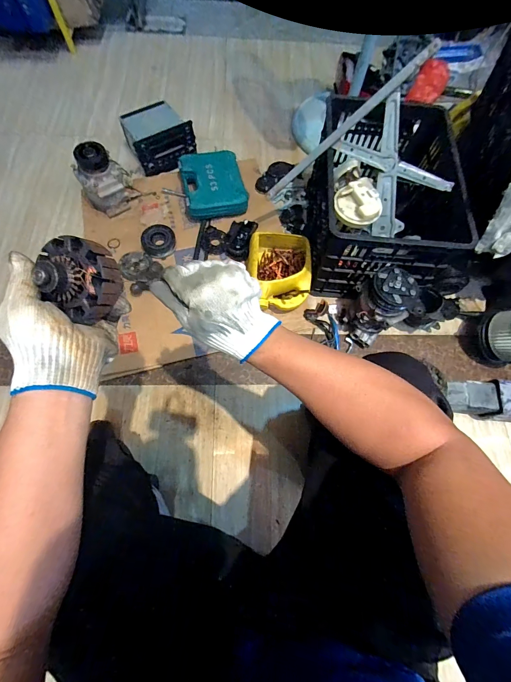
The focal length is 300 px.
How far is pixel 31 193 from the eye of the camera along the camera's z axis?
1.070 m

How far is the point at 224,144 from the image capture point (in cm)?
119.4

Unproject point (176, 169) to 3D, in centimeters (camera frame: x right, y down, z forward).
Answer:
(-29.1, -62.9, 110.8)

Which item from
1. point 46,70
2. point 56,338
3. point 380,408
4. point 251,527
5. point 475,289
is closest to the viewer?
point 56,338

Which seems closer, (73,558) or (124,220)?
(73,558)

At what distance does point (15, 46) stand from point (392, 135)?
196.9 cm

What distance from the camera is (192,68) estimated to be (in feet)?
4.541

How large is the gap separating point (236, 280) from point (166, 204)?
35.18 inches

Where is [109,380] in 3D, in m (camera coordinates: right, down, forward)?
(-0.395, 0.107, 0.817)

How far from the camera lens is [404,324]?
36.56 inches

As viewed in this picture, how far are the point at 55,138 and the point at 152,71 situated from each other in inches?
22.30

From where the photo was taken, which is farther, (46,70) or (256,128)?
(46,70)

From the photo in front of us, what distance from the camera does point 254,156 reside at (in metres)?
1.169

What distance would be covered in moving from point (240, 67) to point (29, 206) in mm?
1116

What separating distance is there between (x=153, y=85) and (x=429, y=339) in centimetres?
154.8

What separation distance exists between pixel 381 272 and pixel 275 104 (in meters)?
1.017

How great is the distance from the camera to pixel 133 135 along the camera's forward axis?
3.508 ft

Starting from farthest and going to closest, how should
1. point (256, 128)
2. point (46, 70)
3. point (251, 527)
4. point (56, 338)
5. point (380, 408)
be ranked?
point (46, 70) → point (256, 128) → point (251, 527) → point (380, 408) → point (56, 338)

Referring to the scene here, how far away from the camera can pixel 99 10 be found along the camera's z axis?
1.376 m

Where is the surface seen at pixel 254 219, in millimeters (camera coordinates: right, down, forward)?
(-5, -418, 1034)

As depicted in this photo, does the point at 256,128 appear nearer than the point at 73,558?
No

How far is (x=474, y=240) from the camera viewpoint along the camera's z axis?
702 mm

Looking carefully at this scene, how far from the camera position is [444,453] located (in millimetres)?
271
